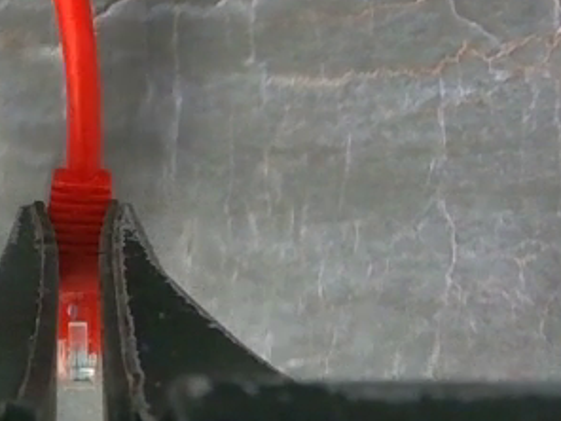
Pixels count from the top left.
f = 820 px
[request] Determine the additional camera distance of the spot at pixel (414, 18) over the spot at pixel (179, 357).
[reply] 8.7 cm
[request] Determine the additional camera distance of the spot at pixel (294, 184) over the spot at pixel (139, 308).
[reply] 8.2 cm
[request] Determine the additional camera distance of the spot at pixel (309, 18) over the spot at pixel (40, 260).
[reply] 5.4 cm
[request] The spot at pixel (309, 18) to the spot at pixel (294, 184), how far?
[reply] 3.5 cm
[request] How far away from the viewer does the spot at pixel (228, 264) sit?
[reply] 17.9 cm
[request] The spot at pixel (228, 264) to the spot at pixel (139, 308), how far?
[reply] 8.5 cm
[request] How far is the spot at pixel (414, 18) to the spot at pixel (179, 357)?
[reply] 10.8 cm
